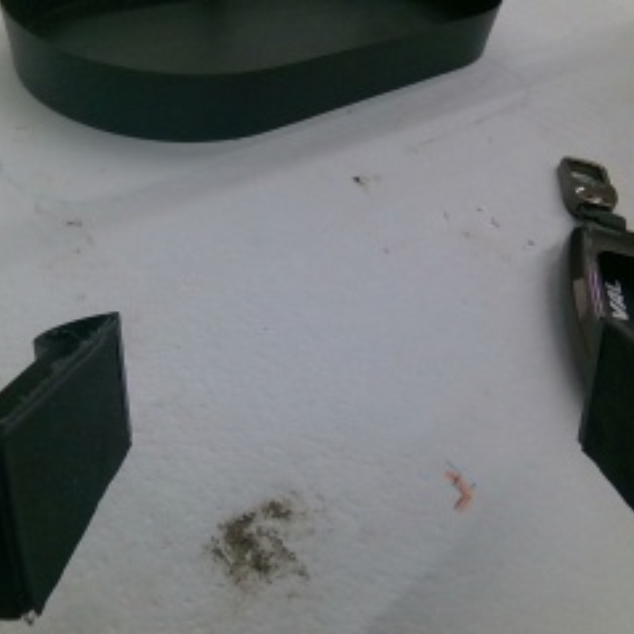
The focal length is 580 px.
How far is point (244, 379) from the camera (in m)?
0.168
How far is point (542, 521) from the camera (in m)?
0.151
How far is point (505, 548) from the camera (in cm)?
14.5
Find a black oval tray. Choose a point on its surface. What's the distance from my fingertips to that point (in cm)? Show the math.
Where the fingertips would meet: pixel (347, 355), depth ~ 11.4 cm
Black oval tray: pixel (217, 85), depth ~ 23.0 cm
Forward = object depth - fingertip depth = 23.0 - 11.4 = 11.6 cm
Right of the fingertips ~ -4.2 cm
Down from the fingertips ~ -10.0 cm
Total distance = sqrt(forward**2 + right**2 + down**2) = sqrt(11.6**2 + (-4.2)**2 + (-10.0)**2) = 15.9 cm
